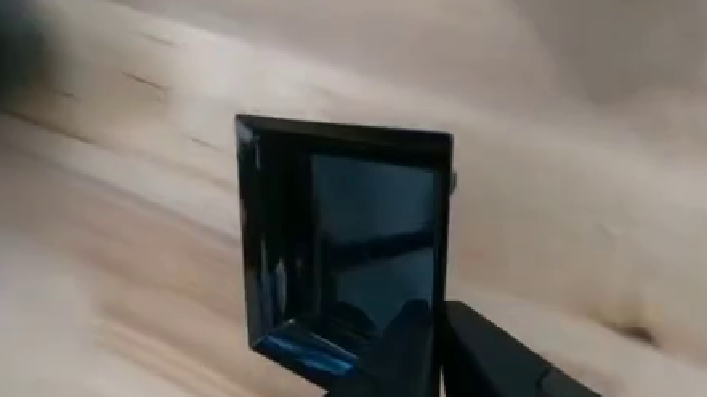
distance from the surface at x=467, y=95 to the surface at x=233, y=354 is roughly 4.5 in
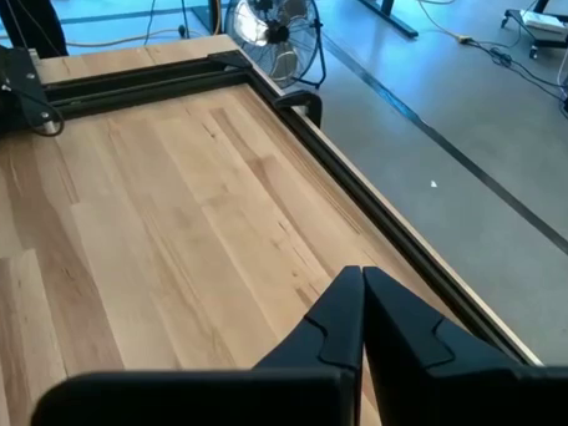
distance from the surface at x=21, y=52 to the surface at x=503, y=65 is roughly 122.2 in
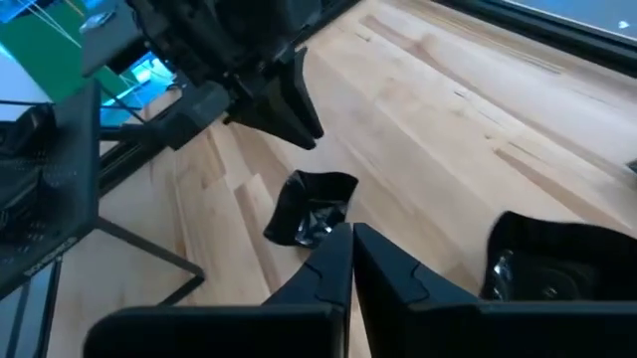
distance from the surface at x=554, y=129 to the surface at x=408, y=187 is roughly 5.8 in
